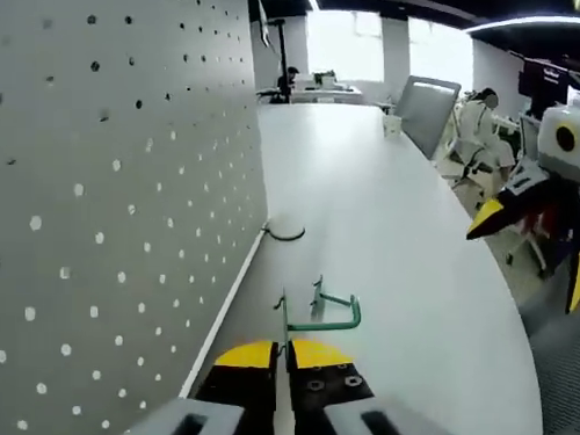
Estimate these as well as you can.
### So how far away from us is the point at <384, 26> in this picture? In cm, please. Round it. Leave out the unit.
390

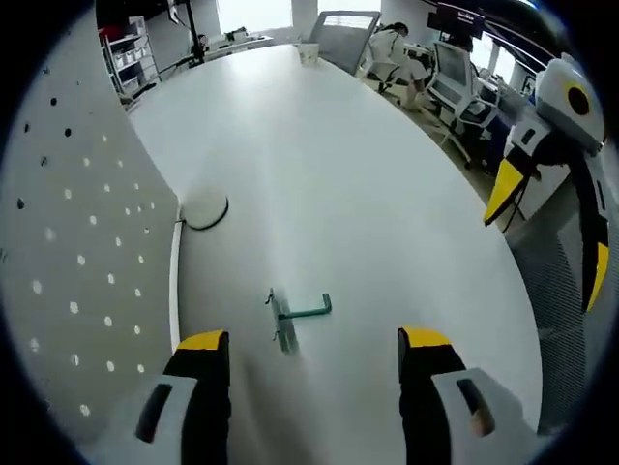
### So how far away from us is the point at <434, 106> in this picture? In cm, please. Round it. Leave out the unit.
167

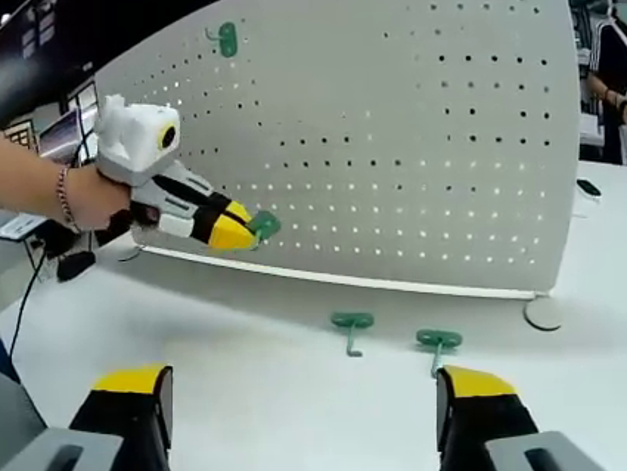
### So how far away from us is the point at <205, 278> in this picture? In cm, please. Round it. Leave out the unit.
45

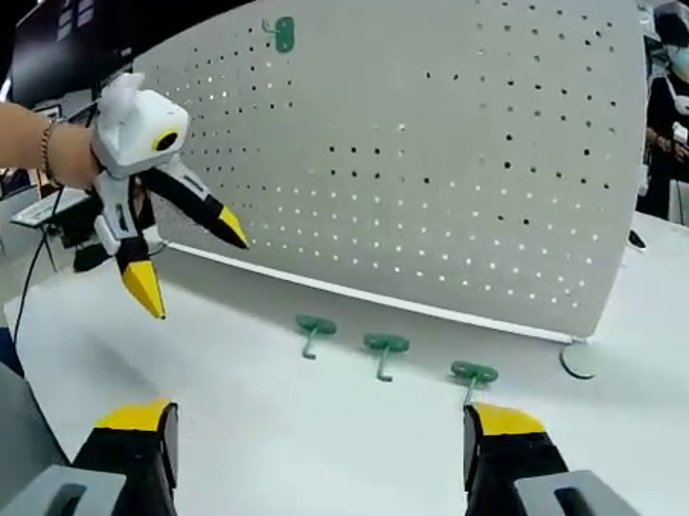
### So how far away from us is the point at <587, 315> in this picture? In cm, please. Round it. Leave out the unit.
28

